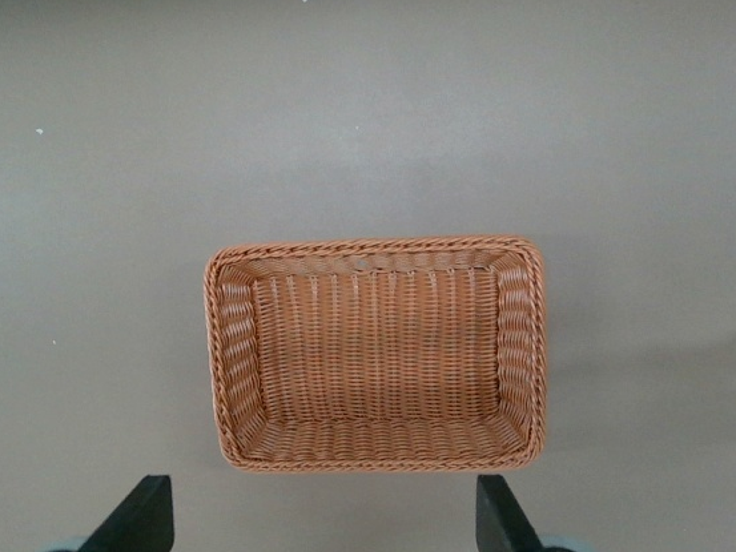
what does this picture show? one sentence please an empty brown woven basket sits on a plain grey surface, with the two dark fingers of a gripper at the bottom edge.
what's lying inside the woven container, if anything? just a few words nothing, it's empty
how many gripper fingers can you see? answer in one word two
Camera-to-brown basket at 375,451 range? 547 mm
